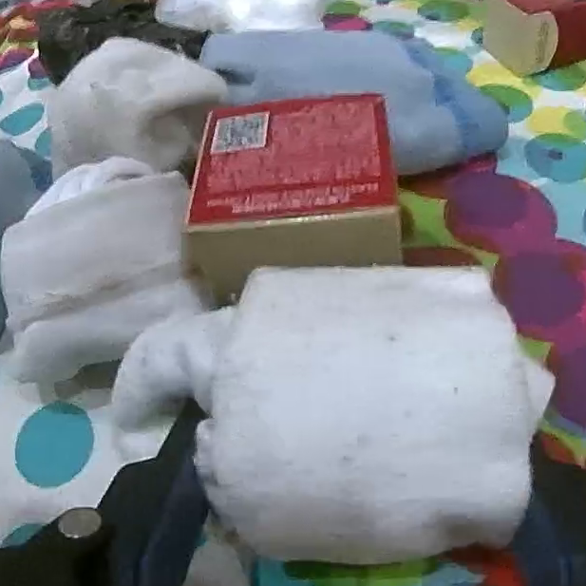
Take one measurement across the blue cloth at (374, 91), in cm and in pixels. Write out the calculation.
True size ≈ 9.3 cm
Edge pixels: (235, 33), (502, 145)
Apparent size = √((502 - 235)² + (145 - 33)²) = 290 px
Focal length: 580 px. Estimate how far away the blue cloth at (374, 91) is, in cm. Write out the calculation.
Depth = focal length × true size / apparent size = 580 × 9.3 / 290 = 18.6 cm
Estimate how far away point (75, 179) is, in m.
0.133
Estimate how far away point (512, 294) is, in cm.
15.1
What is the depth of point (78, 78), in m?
0.145
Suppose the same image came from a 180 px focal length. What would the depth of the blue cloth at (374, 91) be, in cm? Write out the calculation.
Depth = focal length × true size / apparent size = 180 × 9.3 / 290 = 5.8 cm
